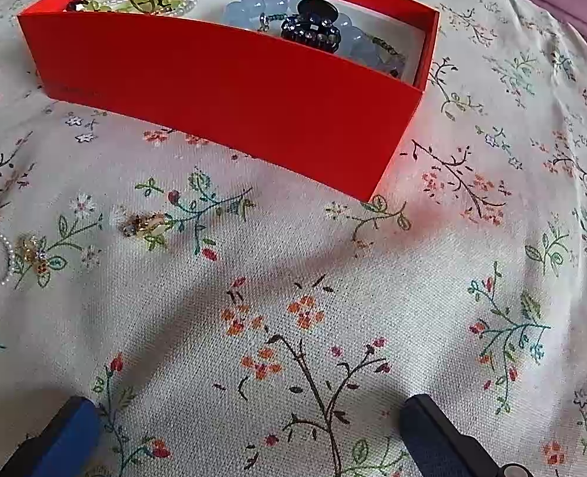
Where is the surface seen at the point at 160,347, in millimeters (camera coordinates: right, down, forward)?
(-39, 32, 99)

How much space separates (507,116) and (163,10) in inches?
7.95

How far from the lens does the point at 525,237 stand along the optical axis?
141 mm

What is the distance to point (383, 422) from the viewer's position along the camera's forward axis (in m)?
0.10

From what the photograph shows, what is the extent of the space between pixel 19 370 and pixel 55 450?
4.5cm

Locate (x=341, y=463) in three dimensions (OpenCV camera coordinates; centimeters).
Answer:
(1.5, 6.3, 8.8)

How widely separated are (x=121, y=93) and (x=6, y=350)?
11.6 centimetres

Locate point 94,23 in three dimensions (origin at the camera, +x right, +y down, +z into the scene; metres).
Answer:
(-0.073, -0.089, 0.109)

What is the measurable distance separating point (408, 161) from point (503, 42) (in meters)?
0.21

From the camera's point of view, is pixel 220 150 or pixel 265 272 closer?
pixel 265 272

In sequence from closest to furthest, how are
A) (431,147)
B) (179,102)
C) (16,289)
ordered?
1. (16,289)
2. (179,102)
3. (431,147)

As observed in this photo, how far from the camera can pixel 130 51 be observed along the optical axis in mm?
118

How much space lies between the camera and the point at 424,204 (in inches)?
5.69

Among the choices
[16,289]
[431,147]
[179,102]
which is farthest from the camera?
[431,147]

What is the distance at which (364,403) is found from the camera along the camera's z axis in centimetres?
9.8

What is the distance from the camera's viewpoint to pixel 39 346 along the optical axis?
9.5 cm

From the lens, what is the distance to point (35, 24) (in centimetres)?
11.3

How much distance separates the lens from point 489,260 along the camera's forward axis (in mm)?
131

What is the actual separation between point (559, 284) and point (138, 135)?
199mm

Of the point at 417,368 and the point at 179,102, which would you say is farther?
the point at 179,102

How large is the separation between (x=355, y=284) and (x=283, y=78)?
0.231ft

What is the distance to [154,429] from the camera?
0.284ft

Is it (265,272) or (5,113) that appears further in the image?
(5,113)
